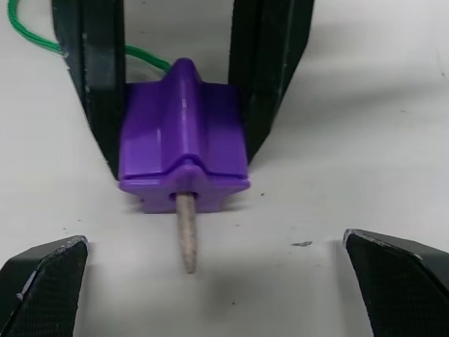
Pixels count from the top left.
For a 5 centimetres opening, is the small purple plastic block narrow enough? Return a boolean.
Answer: True
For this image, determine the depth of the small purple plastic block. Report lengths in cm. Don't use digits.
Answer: Nine centimetres.
